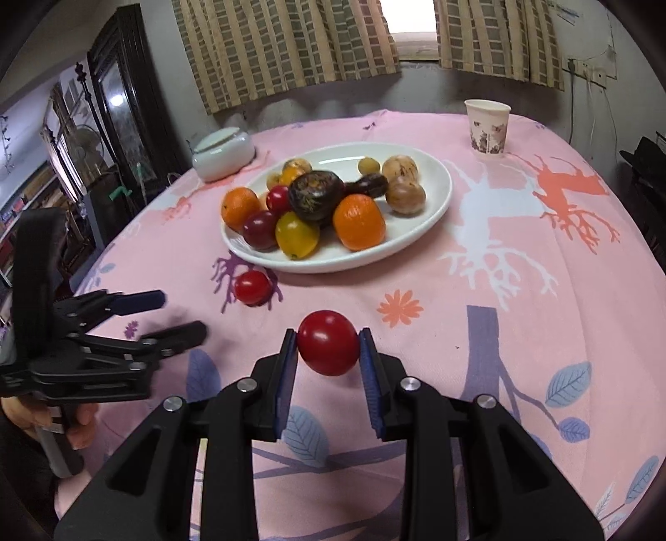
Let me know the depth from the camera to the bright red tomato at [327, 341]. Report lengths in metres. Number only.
0.109

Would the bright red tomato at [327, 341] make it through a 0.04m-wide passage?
Yes.

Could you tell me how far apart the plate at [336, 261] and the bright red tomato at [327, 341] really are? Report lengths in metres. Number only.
0.079

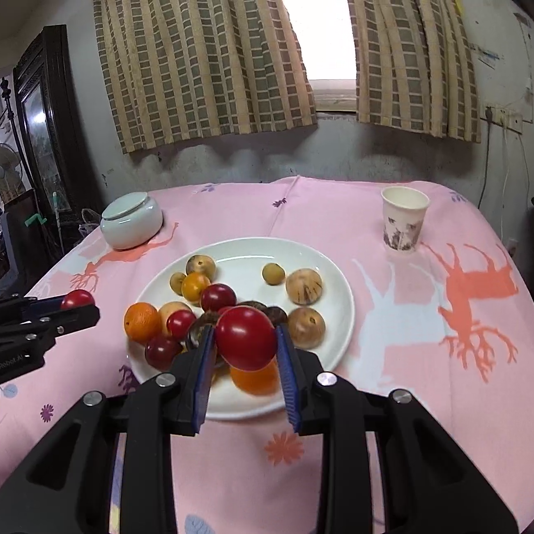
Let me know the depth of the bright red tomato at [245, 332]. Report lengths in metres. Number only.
0.110

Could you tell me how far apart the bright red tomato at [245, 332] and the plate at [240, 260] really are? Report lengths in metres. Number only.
0.253

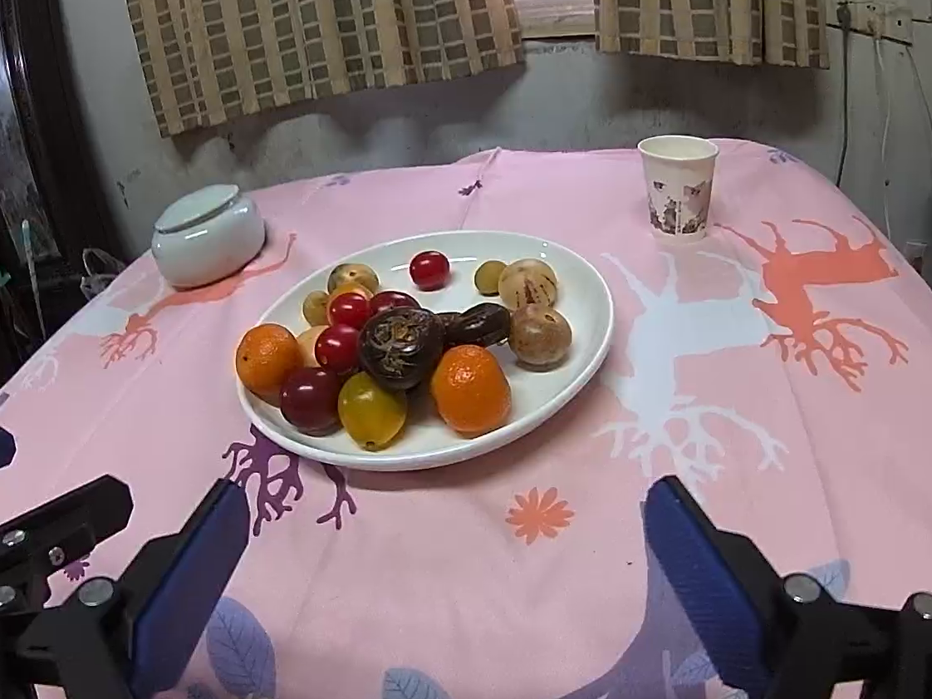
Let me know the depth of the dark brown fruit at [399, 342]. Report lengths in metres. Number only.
0.262

